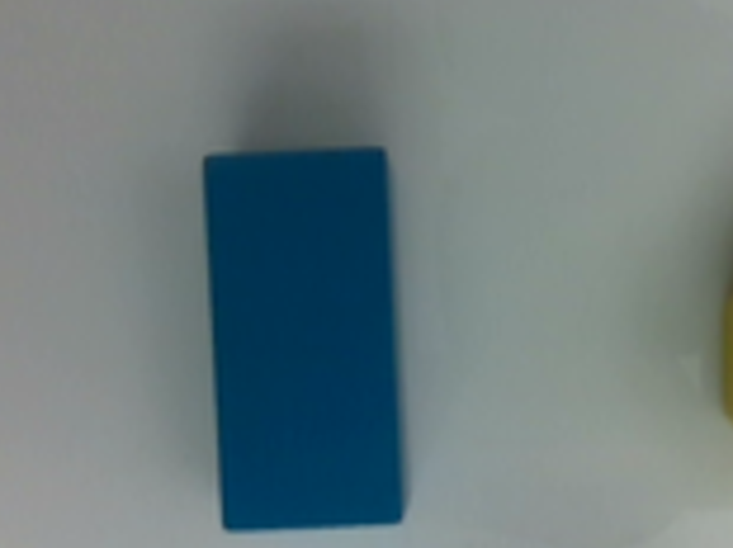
Camera distance of the spot at (517, 243)? Round it. Reply in plain English.
The camera is 25 cm from the spot at (517, 243).
Estimate how far from the lens the spot at (305, 120) is. Round it. Reply in plain English.
I'd say 26 cm.
Estimate the camera's range to the spot at (167, 413). Round it. Reply in plain English.
Its depth is about 26 cm.
Is the spot at (730, 59) more than 60 cm from where the picture was taken? Reply YES or NO.
NO
